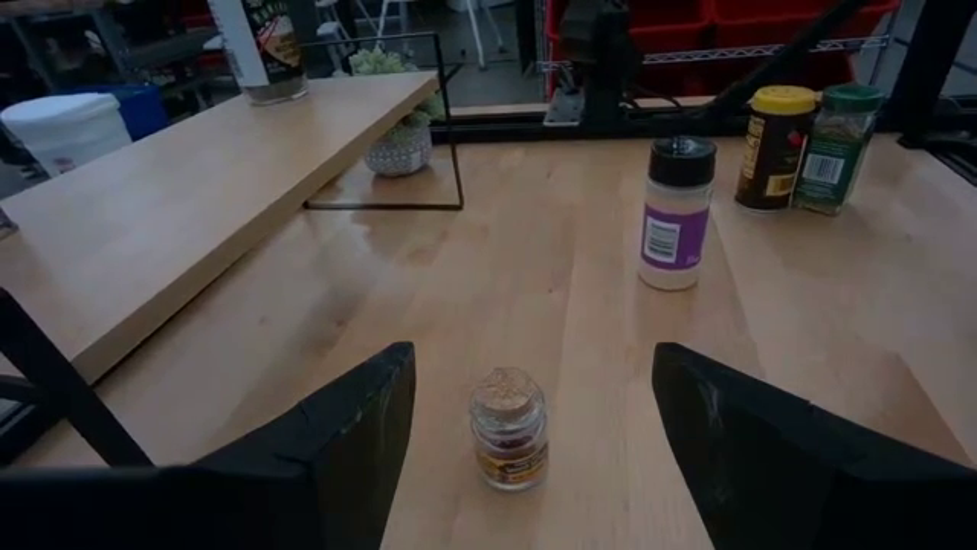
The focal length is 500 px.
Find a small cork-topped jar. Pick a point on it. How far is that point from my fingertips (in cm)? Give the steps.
Where the fingertips would meet: at (537, 366), depth ~ 11.0 cm
Small cork-topped jar: at (507, 428), depth ~ 24.0 cm
Ahead = object depth - fingertip depth = 24.0 - 11.0 = 13.0 cm
Right of the fingertips ~ -0.2 cm
Down from the fingertips ~ 5.3 cm
Total distance = sqrt(ahead**2 + right**2 + down**2) = sqrt(13.0**2 + (-0.2)**2 + 5.3**2) = 14.0 cm
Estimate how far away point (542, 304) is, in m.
0.393
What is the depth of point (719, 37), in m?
1.702
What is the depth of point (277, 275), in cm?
47.0
